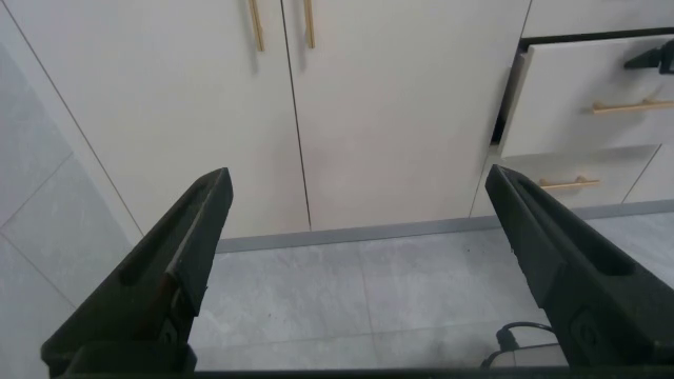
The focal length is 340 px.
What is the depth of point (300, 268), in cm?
92.2
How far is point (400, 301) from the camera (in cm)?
82.7
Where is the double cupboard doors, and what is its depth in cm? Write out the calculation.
Location: (316, 105)
Endpoints: (75, 118), (494, 118)
Size in pixels = 494 - 75 = 419 px
Physical size: about 80.9 cm
Distance = focal length * physical size / size in pixels = 340 * 80.9 / 419 = 65.6 cm
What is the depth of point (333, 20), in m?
0.554
